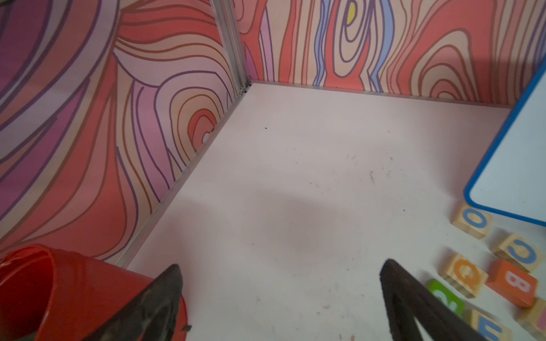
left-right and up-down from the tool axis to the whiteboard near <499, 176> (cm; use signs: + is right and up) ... (+26, -2)
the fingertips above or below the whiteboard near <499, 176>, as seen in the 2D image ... below
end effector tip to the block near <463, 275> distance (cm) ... 24
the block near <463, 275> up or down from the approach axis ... down
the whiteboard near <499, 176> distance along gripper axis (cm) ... 13
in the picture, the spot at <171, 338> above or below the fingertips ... below
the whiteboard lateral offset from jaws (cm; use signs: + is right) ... +26
